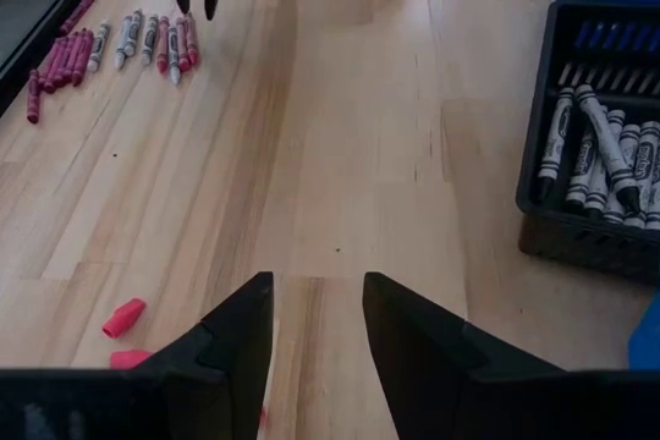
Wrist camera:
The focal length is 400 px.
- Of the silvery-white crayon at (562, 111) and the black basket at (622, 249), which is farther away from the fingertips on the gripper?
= silvery-white crayon
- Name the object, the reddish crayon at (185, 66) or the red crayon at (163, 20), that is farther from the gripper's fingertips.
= red crayon
